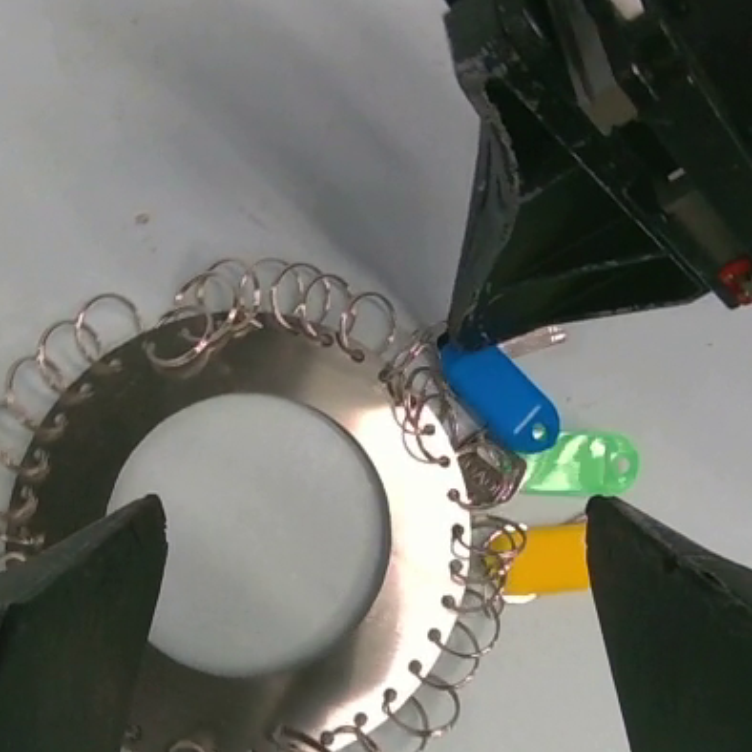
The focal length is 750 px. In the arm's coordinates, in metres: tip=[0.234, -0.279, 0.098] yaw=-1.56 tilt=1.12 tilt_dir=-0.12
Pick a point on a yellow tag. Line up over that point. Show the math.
Yellow tag: pixel (550, 564)
Spot straight below the gripper: (303, 543)
Gap right in the picture ~ 0.084 m
Gap up in the picture ~ -0.007 m
Picture right, in the arm's axes = (cos(yaw), sin(yaw)) = (cos(-1.56), sin(-1.56)) = (0.011, -1.000)
Picture up, in the arm's axes = (-sin(yaw), cos(yaw)) = (1.000, 0.011)
Move = gap right * picture right + gap up * picture up = 0.084 * (0.011, -1.000) + (-0.007) * (1.000, 0.011) = (-0.006, -0.084) m
Goal = tip + move = (0.234, -0.279) + (-0.006, -0.084) = (0.228, -0.363) m
Distance to move = sqrt((-0.006)**2 + (-0.084)**2) = 0.084 m
Lined up to begin with (within 0.02 m)? 0.084 >= 0.02, so no
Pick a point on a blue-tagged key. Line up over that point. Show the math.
Blue-tagged key: pixel (499, 396)
Spot straight below the gripper: (303, 543)
Gap right in the picture ~ 0.064 m
Gap up in the picture ~ 0.048 m
Picture right, in the arm's axes = (cos(yaw), sin(yaw)) = (cos(-1.56), sin(-1.56)) = (0.011, -1.000)
Picture up, in the arm's axes = (-sin(yaw), cos(yaw)) = (1.000, 0.011)
Move = gap right * picture right + gap up * picture up = 0.064 * (0.011, -1.000) + 0.048 * (1.000, 0.011) = (0.049, -0.063) m
Goal = tip + move = (0.234, -0.279) + (0.049, -0.063) = (0.283, -0.342) m
Distance to move = sqrt(0.049**2 + (-0.063)**2) = 0.080 m
Lined up to begin with (within 0.02 m)? 0.080 >= 0.02, so no
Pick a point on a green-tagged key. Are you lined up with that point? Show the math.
Green-tagged key: pixel (588, 462)
Spot straight below the gripper: (303, 543)
Gap right in the picture ~ 0.101 m
Gap up in the picture ~ 0.029 m
Picture right, in the arm's axes = (cos(yaw), sin(yaw)) = (cos(-1.56), sin(-1.56)) = (0.011, -1.000)
Picture up, in the arm's axes = (-sin(yaw), cos(yaw)) = (1.000, 0.011)
Move = gap right * picture right + gap up * picture up = 0.101 * (0.011, -1.000) + 0.029 * (1.000, 0.011) = (0.030, -0.101) m
Goal = tip + move = (0.234, -0.279) + (0.030, -0.101) = (0.264, -0.380) m
Distance to move = sqrt(0.030**2 + (-0.101)**2) = 0.105 m
Lined up (within 0.02 m)? 0.105 >= 0.02, so no
